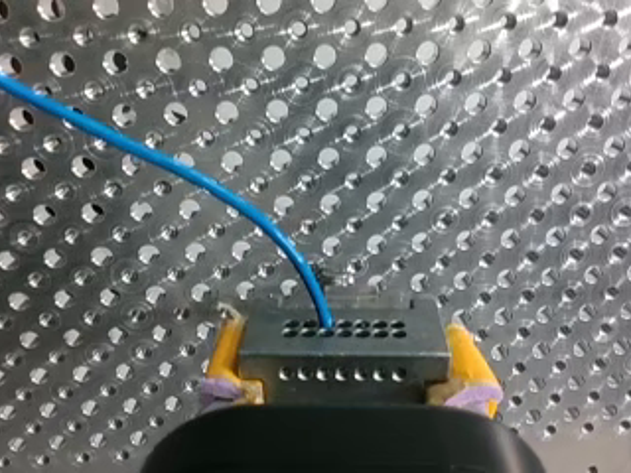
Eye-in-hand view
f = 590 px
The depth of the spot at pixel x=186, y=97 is 233 mm.
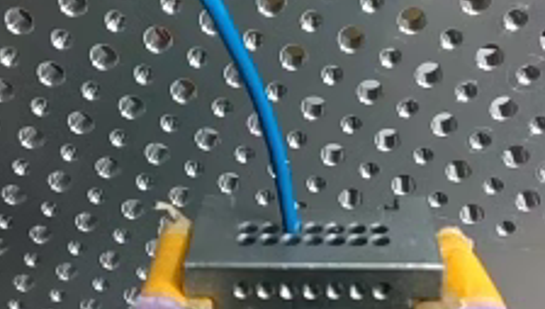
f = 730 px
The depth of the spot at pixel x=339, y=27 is 229 mm.
